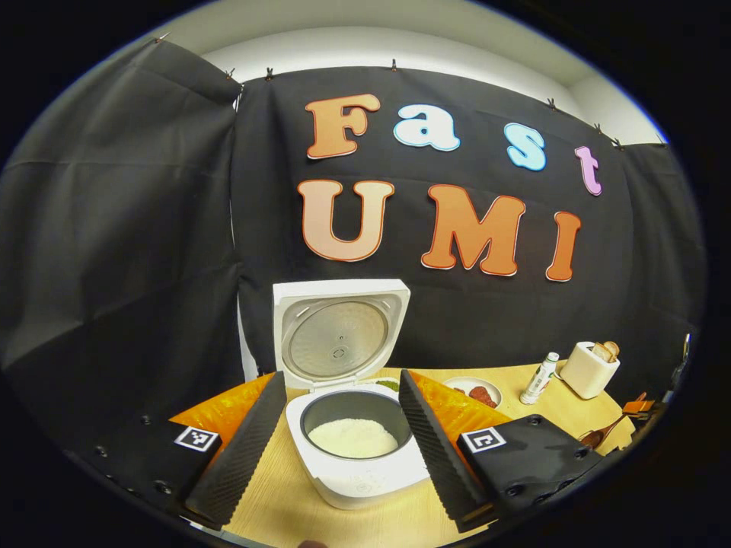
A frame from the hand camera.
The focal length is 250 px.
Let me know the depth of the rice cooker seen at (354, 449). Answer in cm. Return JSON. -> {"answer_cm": 37.9}
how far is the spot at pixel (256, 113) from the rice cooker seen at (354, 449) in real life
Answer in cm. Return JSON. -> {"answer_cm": 122.5}
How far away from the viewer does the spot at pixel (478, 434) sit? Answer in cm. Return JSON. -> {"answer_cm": 6.8}
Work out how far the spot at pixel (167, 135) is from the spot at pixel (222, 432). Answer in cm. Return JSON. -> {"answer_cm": 77.9}
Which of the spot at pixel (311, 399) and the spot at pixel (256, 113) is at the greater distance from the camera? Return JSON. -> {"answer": "spot at pixel (256, 113)"}
